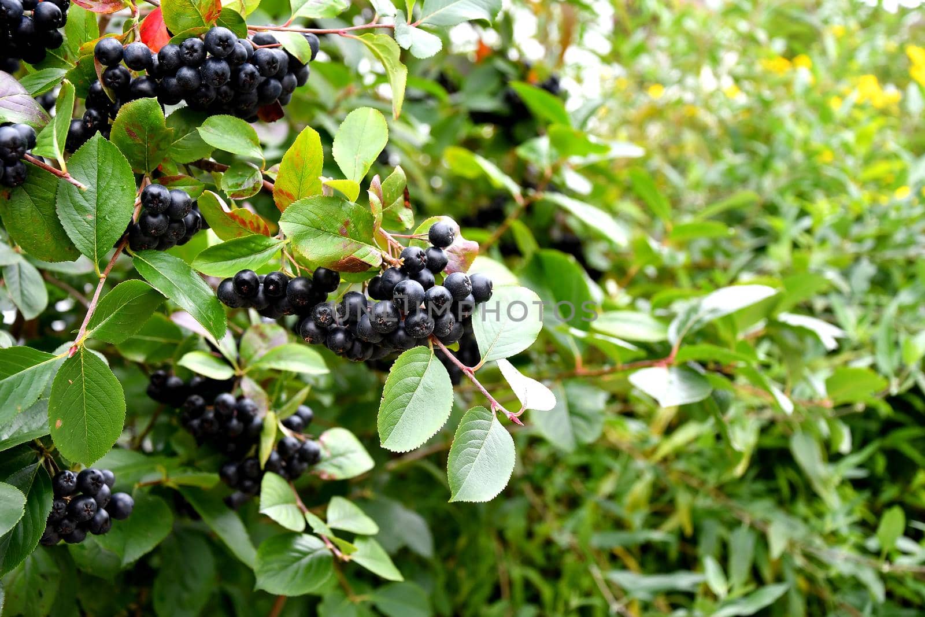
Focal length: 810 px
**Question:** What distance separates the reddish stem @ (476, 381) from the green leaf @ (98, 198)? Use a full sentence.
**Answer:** distance from the reddish stem @ (476, 381) to the green leaf @ (98, 198) is roughly 149mm

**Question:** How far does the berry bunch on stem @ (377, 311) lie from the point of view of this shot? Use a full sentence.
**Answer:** The picture puts the berry bunch on stem @ (377, 311) at a depth of 284mm.

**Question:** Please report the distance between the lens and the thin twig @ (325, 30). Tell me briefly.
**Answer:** The thin twig @ (325, 30) lies at roughly 312mm from the camera.

